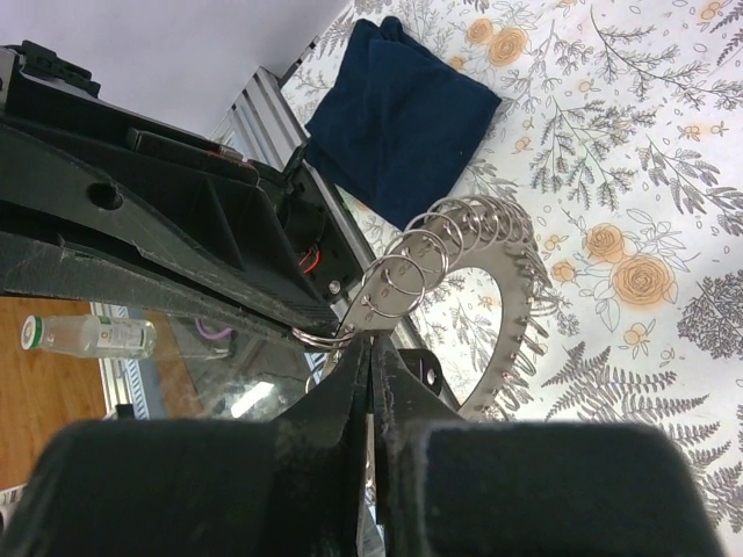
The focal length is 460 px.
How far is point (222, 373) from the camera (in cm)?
62.0
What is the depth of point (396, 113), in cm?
46.3
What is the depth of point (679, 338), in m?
0.32
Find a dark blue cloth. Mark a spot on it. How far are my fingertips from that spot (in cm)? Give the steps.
Where the fingertips would meet: pixel (373, 340), depth: about 14.9 cm
Dark blue cloth: pixel (398, 127), depth: about 46.3 cm
Ahead = object depth - fingertip depth = 46.3 - 14.9 = 31.4 cm
Right of the fingertips: about 2.4 cm
Down from the fingertips: about -17.8 cm
Distance = sqrt(ahead^2 + right^2 + down^2) = sqrt(31.4^2 + 2.4^2 + (-17.8)^2) = 36.2 cm
